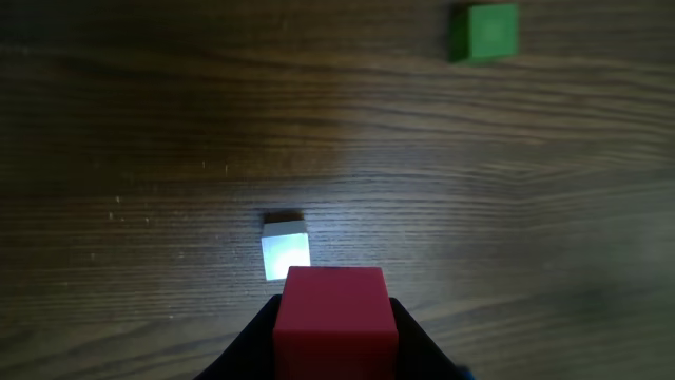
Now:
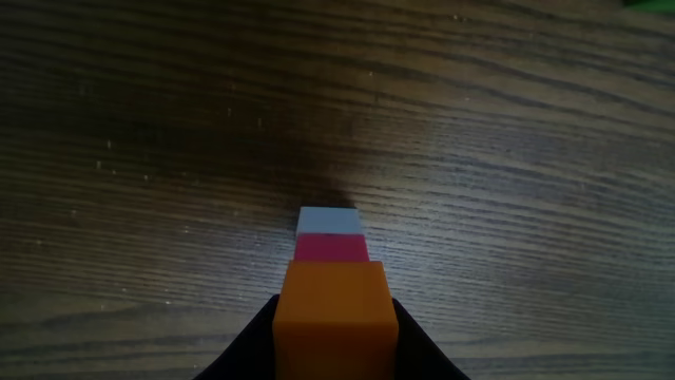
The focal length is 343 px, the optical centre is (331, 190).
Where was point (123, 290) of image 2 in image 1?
[135, 312]
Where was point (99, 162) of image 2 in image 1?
[111, 213]
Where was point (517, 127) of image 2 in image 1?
[403, 146]
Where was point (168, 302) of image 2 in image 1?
[171, 316]
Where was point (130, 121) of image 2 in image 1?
[132, 181]
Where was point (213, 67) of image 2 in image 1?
[189, 135]
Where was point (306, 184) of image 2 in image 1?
[265, 207]
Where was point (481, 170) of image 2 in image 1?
[386, 179]
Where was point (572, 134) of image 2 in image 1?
[441, 146]
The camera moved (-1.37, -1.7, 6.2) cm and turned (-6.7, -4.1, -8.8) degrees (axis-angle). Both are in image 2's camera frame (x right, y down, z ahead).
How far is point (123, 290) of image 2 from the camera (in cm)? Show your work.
Same point in image 1: (135, 312)
Lens distortion: small
Corrected for the turn = (135, 312) rotated by (6.7, 4.1, 8.8) degrees = (159, 238)
Parallax in y = 238 - 290 = -52 px
Pixels from centre = 238 - 190 = 48 px
Depth = (focal length * move down - pixels from centre * move ahead) / parallax = (343 * (-1.7) - 48 * 6.2) / (-52) = (-583.1 - 297.6) / (-52) = -880.7 / (-52) = 16.9 cm
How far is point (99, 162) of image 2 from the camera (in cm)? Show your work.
Same point in image 1: (111, 213)
Lens distortion: small
Corrected for the turn = (111, 213) rotated by (6.7, 4.1, 8.8) degrees = (145, 142)
Parallax in x = 145 - 99 = 46 px
Pixels from centre = 145 - 331 = -186 px
Depth = (focal length * move right - pixels from centre * move ahead) / parallax = (343 * (-1.37) - (-186) * 6.2) / 46 = (-469.91 - (-1153.2)) / 46 = 683.29 / 46 = 14.9 cm
